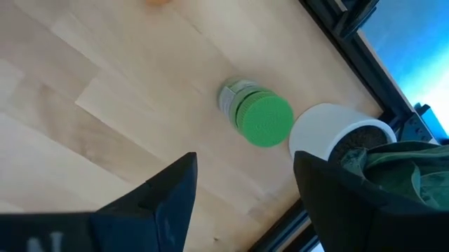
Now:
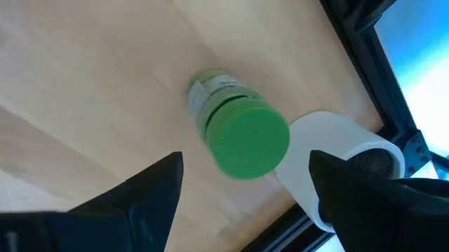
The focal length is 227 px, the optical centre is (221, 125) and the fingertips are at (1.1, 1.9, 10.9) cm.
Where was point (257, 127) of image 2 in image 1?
[269, 111]
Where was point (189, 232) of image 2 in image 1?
[224, 212]
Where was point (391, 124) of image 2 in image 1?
[389, 110]
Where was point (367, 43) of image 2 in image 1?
[355, 45]
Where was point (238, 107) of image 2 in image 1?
[256, 98]
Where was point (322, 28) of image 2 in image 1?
[316, 38]
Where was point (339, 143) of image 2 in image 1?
[336, 124]
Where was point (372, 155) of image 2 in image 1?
[365, 132]
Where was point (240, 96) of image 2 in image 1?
[257, 92]
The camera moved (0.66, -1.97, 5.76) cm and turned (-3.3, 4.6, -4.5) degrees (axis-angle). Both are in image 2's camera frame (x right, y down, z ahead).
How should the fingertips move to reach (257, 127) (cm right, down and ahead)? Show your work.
Match in image 1: (269, 111)
Lens distortion: small
Without the rotation = (269, 111) rotated by (3.3, -4.6, 4.5) degrees = (252, 101)
Shift in y = 101 - 127 = -26 px
Pixels from centre = 101 - 125 = -24 px
Depth = (focal length * move down - pixels from centre * move ahead) / shift = (227 * (-1.97) - (-24) * 5.76) / (-26) = (-447.19 - (-138.24)) / (-26) = -308.95 / (-26) = 11.9 cm
Right of the camera = (x - centre x) * depth / focal length = (257 - 221) * 11.9 / 227 = 1.9 cm
Down from the camera = (y - centre y) * depth / focal length = (127 - 125) * 11.9 / 227 = 0.1 cm
Offset = (right, down, depth) - fingertips = (1.9, 0.1, 11.9) - (1.1, 1.9, 10.9) = (0.8, -1.8, 1.0) cm
Would the fingertips close on that exact spot? no
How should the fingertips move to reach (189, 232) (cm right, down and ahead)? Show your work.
Match in image 1: (224, 212)
Lens distortion: small
Without the rotation = (224, 212) rotated by (3.3, -4.6, 4.5) degrees = (200, 197)
Shift in y = 197 - 232 = -35 px
Pixels from centre = 197 - 125 = 72 px
Depth = (focal length * move down - pixels from centre * move ahead) / shift = (227 * (-1.97) - 72 * 5.76) / (-35) = (-447.19 - 414.72) / (-35) = -861.91 / (-35) = 24.6 cm
Right of the camera = (x - centre x) * depth / focal length = (189 - 221) * 24.6 / 227 = -3.5 cm
Down from the camera = (y - centre y) * depth / focal length = (232 - 125) * 24.6 / 227 = 11.6 cm
Offset = (right, down, depth) - fingertips = (-3.5, 11.6, 24.6) - (1.1, 1.9, 10.9) = (-4.6, 9.7, 13.7) cm
Would the fingertips close on that exact spot? no
